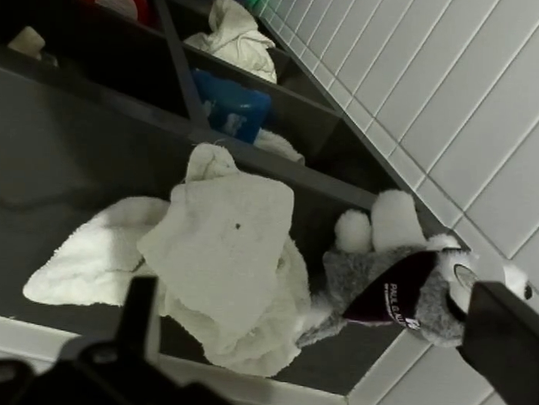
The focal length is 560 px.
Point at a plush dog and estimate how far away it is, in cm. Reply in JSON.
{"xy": [403, 277], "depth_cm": 41.9}
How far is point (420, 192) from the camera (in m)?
0.602
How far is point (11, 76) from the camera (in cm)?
36.2
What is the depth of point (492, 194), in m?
0.514
